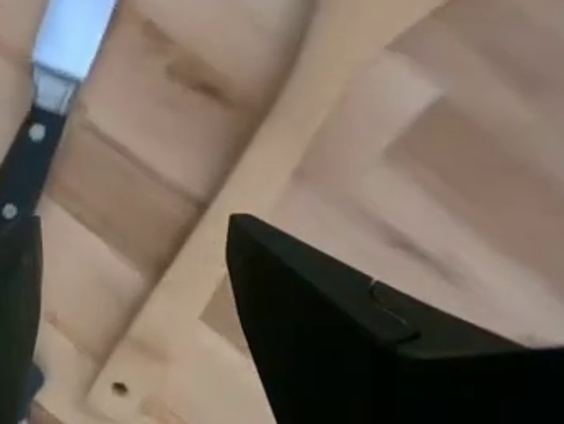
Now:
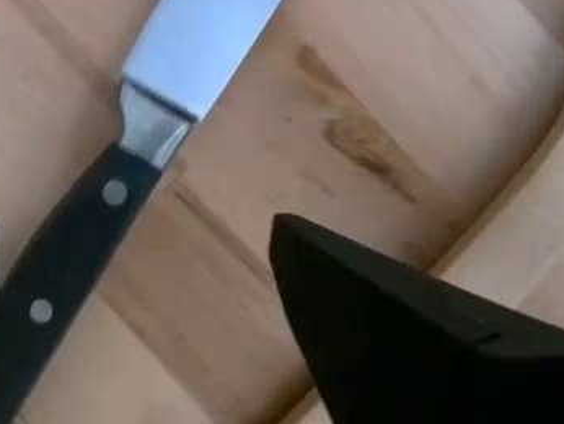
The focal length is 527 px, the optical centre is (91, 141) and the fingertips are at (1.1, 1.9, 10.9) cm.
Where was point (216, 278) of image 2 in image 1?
[118, 175]
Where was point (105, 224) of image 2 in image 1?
[39, 153]
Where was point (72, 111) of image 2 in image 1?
[10, 88]
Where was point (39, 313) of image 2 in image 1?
[9, 213]
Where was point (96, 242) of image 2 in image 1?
[33, 163]
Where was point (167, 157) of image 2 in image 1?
[66, 107]
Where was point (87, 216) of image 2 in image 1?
[25, 148]
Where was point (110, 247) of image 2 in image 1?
[42, 165]
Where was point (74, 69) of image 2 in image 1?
[7, 61]
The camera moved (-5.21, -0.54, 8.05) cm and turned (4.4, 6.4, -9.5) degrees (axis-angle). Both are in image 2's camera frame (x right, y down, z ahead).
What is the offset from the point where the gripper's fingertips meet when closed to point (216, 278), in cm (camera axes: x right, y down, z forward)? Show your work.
Match in image 1: (118, 175)
Lens distortion: small
Corrected for the turn = (118, 175) rotated by (-4.4, -6.4, 9.5) degrees = (50, 215)
Shift in x = 50 − 216 = -166 px
Pixels from centre = 50 − 91 = -41 px
Depth = (focal length × move right − pixels from centre × move ahead) ÷ shift = (527 × (-5.21) − (-41) × 8.05) ÷ (-166) = (-2745.67 − (-330.05)) ÷ (-166) = -2415.62 ÷ (-166) = 14.6 cm
Right of the camera = (x − centre x) × depth ÷ focal length = (216 − 91) × 14.6 ÷ 527 = 3.5 cm
Down from the camera = (y − centre y) × depth ÷ focal length = (278 − 141) × 14.6 ÷ 527 = 3.8 cm
From the fingertips = (right, down, depth) − fingertips = (3.5, 3.8, 14.6) − (1.1, 1.9, 10.9) = (2.4, 1.9, 3.7) cm
Between the fingers? no
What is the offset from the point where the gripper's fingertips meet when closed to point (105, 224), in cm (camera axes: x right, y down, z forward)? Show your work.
Match in image 1: (39, 153)
Lens distortion: small
Corrected for the turn = (39, 153) rotated by (-4.4, -6.4, 9.5) degrees = (-26, 180)
Shift in x = -26 − 105 = -131 px
Pixels from centre = -26 − 91 = -117 px
Depth = (focal length × move right − pixels from centre × move ahead) ÷ shift = (527 × (-5.21) − (-117) × 8.05) ÷ (-131) = (-2745.67 − (-941.85)) ÷ (-131) = -1803.82 ÷ (-131) = 13.8 cm
Right of the camera = (x − centre x) × depth ÷ focal length = (105 − 91) × 13.8 ÷ 527 = 0.4 cm
Down from the camera = (y − centre y) × depth ÷ focal length = (224 − 141) × 13.8 ÷ 527 = 2.2 cm
From the fingertips = (right, down, depth) − fingertips = (0.4, 2.2, 13.8) − (1.1, 1.9, 10.9) = (-0.7, 0.3, 2.9) cm
Between the fingers? no
